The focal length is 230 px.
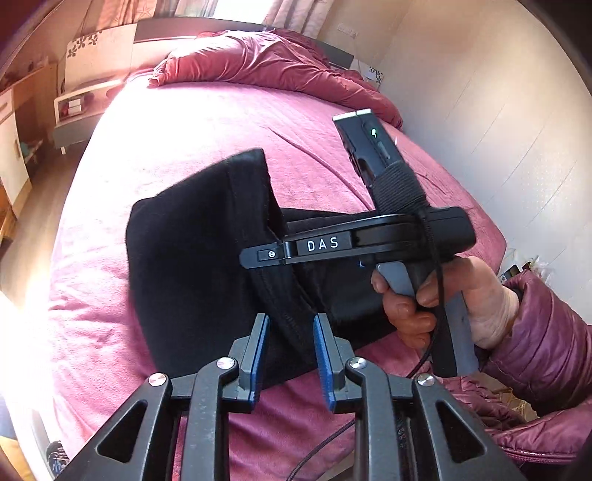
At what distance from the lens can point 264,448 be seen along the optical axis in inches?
6.41

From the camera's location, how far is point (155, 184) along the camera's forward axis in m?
0.32

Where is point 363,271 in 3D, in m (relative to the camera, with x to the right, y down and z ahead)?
(0.095, 0.018, 0.289)

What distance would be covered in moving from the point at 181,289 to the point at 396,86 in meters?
2.59

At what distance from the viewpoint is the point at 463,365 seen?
12.0cm

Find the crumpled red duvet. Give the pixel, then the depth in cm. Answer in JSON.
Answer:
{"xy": [266, 63], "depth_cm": 78.5}

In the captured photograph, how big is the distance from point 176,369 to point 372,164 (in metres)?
0.23

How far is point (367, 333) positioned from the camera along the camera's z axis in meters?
0.26

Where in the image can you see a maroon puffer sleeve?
(548, 333)

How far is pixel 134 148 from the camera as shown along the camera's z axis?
1.174 feet

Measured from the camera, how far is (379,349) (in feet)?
0.87

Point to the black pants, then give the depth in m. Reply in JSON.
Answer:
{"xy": [192, 259], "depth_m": 0.194}

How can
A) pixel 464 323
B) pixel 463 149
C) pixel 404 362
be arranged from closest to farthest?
1. pixel 464 323
2. pixel 404 362
3. pixel 463 149

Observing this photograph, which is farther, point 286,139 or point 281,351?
point 286,139

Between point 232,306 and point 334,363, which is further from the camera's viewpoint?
point 232,306

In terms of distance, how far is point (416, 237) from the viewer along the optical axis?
110mm

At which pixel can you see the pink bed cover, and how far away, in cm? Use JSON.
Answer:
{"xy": [178, 141], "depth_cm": 40.3}

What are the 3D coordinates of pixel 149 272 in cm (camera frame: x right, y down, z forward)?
(-13.6, 1.4, 18.8)

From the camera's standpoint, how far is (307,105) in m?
0.83

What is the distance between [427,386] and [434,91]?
2.33m

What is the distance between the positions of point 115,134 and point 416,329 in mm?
677

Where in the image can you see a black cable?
[440,296]
